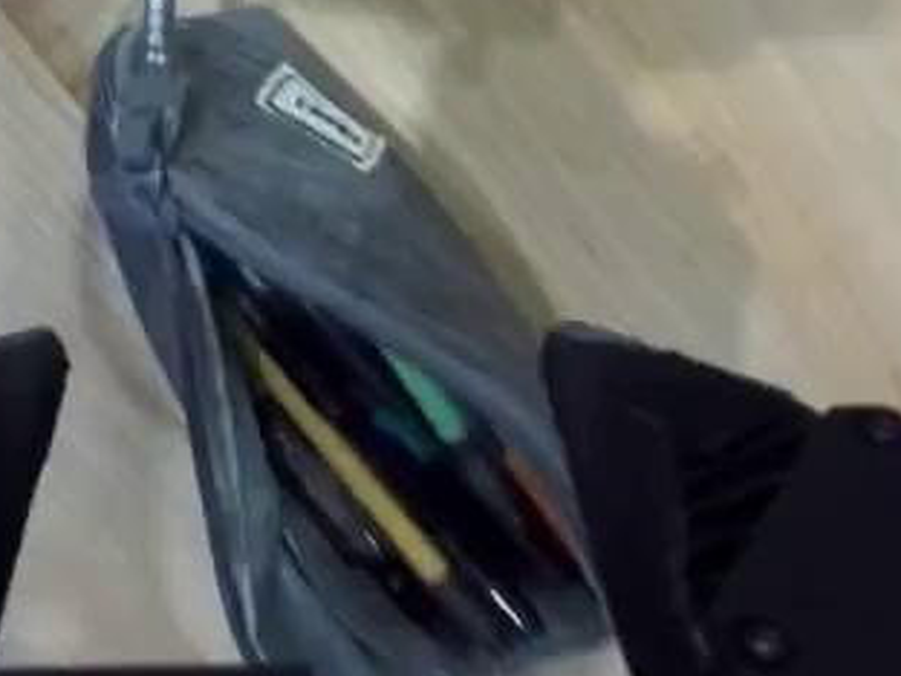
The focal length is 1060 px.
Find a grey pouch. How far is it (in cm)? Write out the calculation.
Pixel: (255, 183)
Edges: (178, 395), (500, 292)
Size in the image = sqrt((500 - 178)**2 + (395 - 292)**2) = 338 px
Actual size ~ 8.8 cm
Depth = focal length * actual size / size in the image = 1060 * 8.8 / 338 = 27.6 cm
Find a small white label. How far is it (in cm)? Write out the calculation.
Pixel: (293, 96)
Edges: (266, 79), (374, 165)
Size in the image = sqrt((374 - 266)**2 + (165 - 79)**2) = 138 px
Actual size ~ 3.8 cm
Depth = focal length * actual size / size in the image = 1060 * 3.8 / 138 = 29.2 cm
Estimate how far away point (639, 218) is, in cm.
33.2
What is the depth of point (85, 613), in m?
0.387
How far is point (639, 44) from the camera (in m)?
0.319
